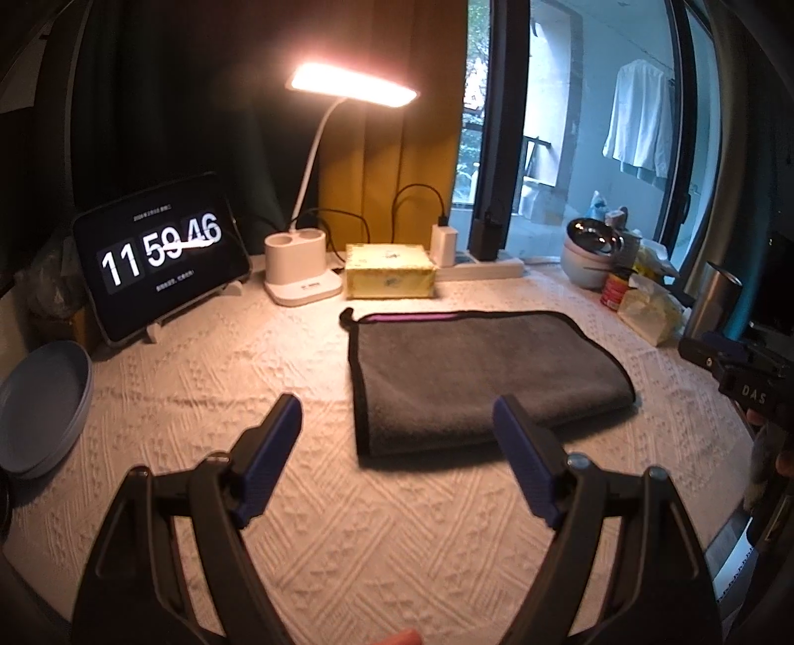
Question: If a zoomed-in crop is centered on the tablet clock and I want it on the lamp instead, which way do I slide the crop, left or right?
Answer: right

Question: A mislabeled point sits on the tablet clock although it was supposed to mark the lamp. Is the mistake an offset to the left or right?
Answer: left

